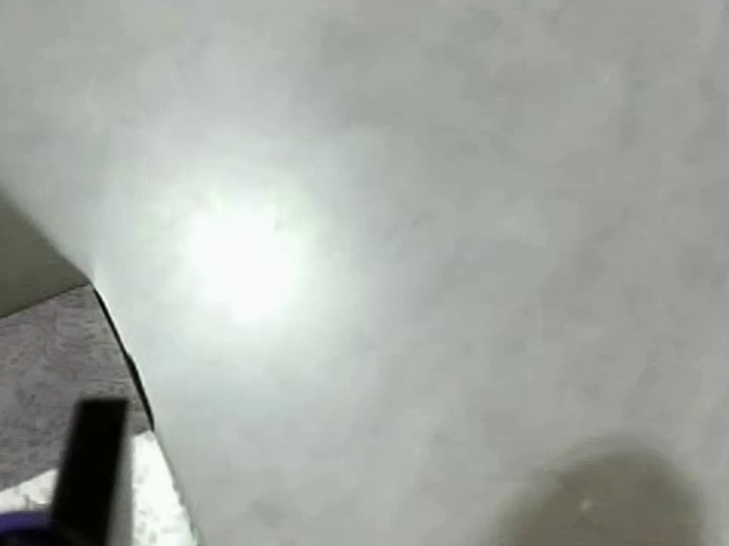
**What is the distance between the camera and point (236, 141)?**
~19.5 inches

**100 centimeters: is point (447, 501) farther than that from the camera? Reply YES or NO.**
NO

